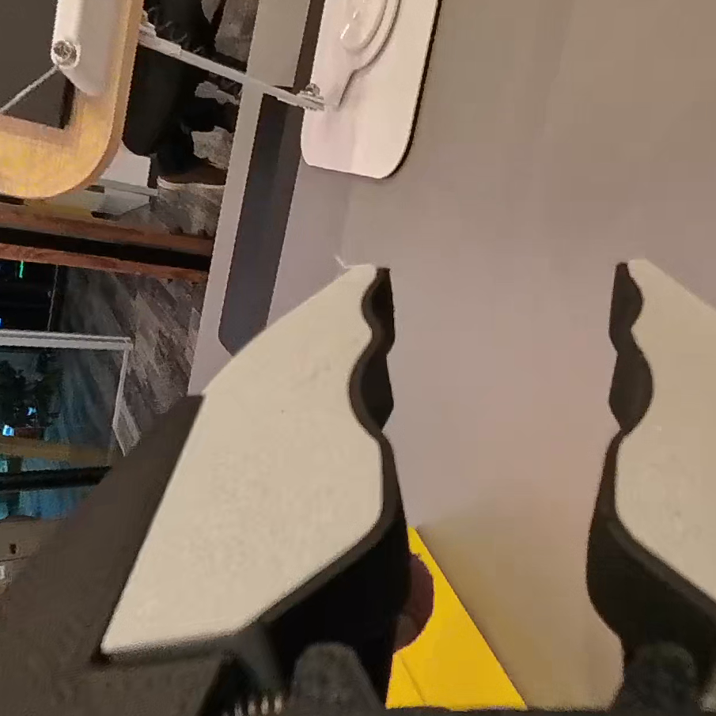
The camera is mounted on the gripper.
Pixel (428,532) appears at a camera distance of 361 mm.
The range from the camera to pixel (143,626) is 71 mm.
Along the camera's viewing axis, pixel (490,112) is 328 mm out.
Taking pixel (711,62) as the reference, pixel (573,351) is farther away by 59 mm.
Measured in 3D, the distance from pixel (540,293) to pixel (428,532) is 152 mm.
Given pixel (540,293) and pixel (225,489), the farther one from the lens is pixel (540,293).
